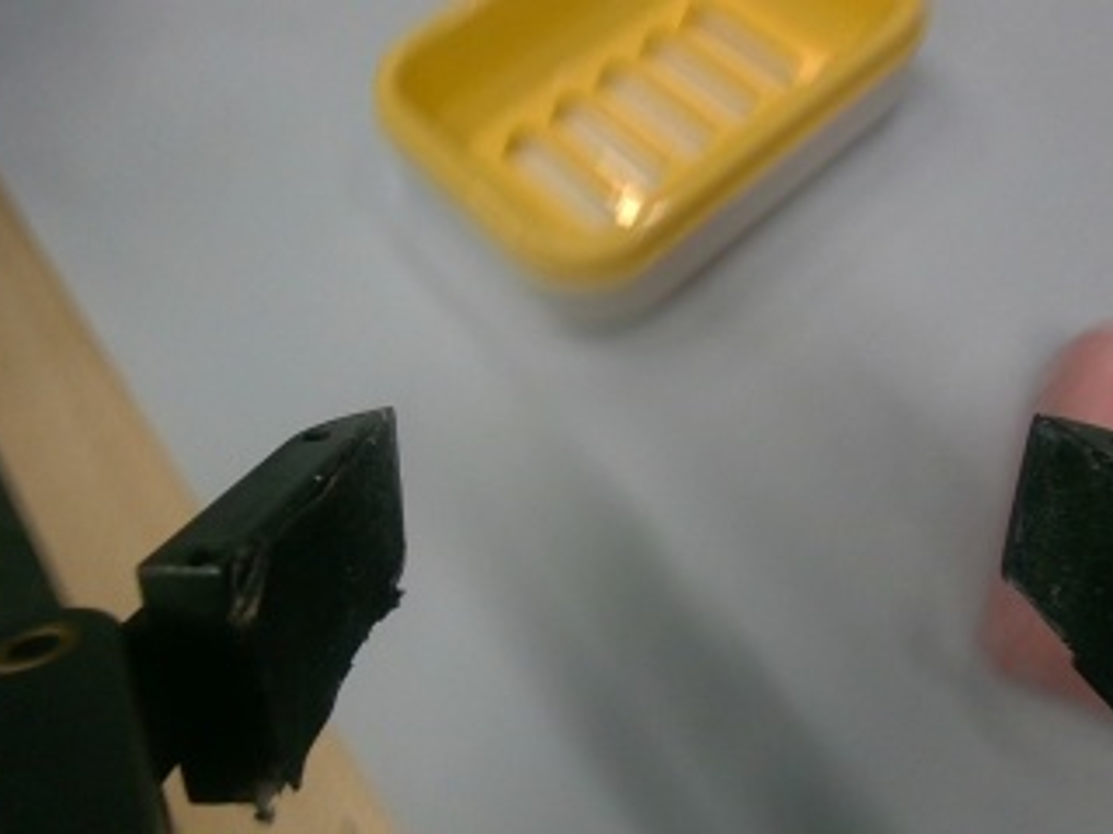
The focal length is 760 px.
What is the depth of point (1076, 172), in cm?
20.9
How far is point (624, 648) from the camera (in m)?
0.169
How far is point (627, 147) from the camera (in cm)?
21.0
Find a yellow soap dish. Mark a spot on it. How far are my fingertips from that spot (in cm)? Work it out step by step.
Where the fingertips would meet: at (688, 460), depth ≈ 11.2 cm
Yellow soap dish: at (617, 126), depth ≈ 21.2 cm
Ahead = object depth − fingertip depth = 21.2 − 11.2 = 10.0 cm
Right of the fingertips ≈ -1.2 cm
Down from the fingertips ≈ -8.8 cm
Straight-line distance = √(ahead² + right² + down²) = √(10.0² + (-1.2)² + (-8.8)²) = 13.4 cm
